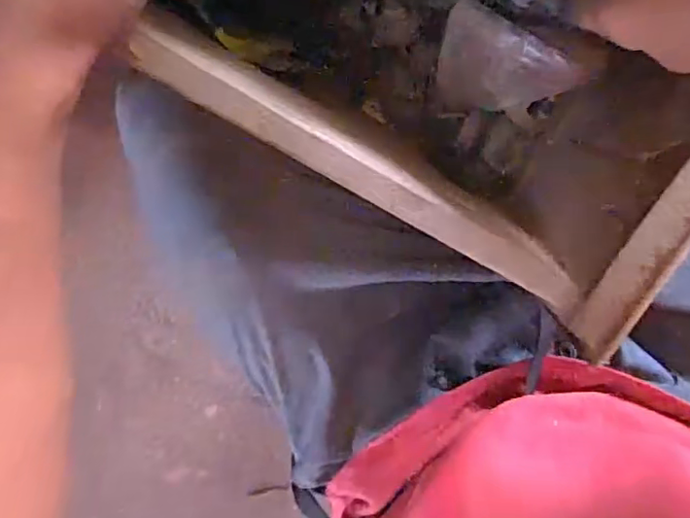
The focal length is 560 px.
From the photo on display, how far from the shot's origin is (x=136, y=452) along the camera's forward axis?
2.794ft

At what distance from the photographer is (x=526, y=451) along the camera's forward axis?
37.6 centimetres

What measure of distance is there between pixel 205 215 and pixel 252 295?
0.063 meters

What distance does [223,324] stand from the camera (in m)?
0.425

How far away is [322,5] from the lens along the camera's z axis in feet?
1.076

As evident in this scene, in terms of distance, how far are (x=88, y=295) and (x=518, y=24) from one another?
0.650 meters

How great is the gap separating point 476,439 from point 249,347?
0.553ft

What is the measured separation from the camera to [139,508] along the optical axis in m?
0.881

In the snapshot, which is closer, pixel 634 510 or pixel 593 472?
pixel 634 510

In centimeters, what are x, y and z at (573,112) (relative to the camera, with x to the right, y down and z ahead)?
(13.9, -9.0, 32.0)

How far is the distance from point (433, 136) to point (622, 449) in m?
0.231

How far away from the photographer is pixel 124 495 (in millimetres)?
872

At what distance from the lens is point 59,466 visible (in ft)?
0.876

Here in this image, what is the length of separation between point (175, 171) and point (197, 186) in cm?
2.0

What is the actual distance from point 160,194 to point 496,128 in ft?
0.767

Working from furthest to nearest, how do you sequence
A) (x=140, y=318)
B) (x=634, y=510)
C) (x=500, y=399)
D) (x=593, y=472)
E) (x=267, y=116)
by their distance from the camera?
(x=140, y=318), (x=500, y=399), (x=593, y=472), (x=634, y=510), (x=267, y=116)

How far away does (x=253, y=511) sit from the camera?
880 mm

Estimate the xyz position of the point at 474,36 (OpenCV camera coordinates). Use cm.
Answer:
(8.1, -13.9, 32.7)

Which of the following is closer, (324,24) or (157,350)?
(324,24)

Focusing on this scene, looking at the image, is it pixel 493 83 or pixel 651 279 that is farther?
pixel 493 83

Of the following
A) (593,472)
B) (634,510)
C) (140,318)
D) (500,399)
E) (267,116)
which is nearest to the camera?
(267,116)

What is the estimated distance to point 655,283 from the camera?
0.883 feet

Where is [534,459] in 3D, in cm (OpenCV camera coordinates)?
(12.2, 12.2, 37.0)
